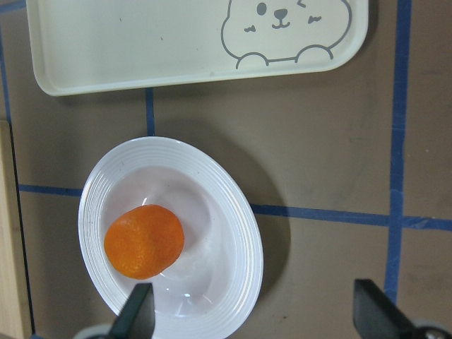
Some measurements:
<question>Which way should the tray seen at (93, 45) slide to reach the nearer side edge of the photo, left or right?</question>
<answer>Left.</answer>
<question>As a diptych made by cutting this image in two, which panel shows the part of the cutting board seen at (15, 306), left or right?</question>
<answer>Left.</answer>
